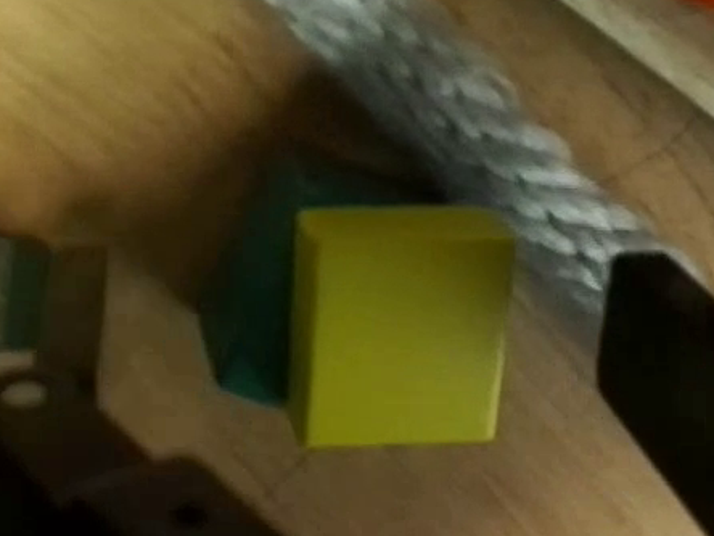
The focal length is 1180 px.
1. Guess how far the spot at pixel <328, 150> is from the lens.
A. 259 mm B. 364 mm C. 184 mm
C
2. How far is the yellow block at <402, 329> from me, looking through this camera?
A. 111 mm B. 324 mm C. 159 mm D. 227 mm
C
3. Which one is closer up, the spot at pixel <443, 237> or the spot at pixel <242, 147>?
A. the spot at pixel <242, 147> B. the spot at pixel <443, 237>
B
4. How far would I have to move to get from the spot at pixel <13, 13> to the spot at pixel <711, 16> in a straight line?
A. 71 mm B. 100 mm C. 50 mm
B
